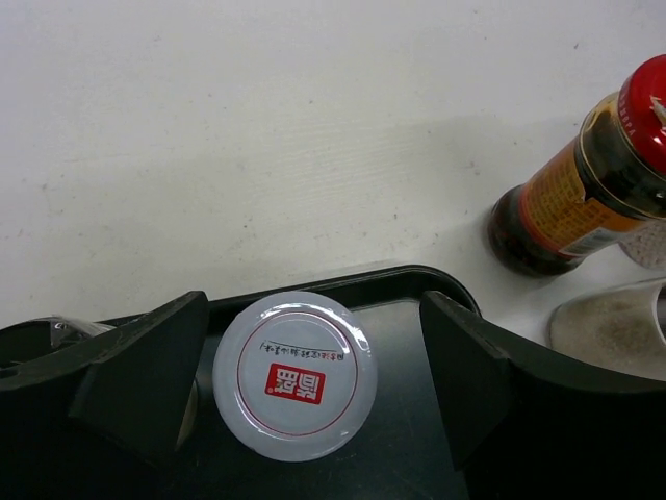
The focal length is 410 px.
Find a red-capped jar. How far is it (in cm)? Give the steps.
Location: (599, 192)
Edge pixels: (569, 143), (647, 224)
Size in the image = √((647 - 569)² + (224 - 143)²) = 112 px
Actual size ≈ 5.3 cm
Distance = focal length × actual size / size in the image = 410 × 5.3 / 112 = 19.4 cm
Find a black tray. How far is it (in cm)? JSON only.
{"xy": [396, 458], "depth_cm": 23.0}
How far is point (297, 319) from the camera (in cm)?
15.7
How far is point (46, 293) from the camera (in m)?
0.242
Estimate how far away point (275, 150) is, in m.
0.292
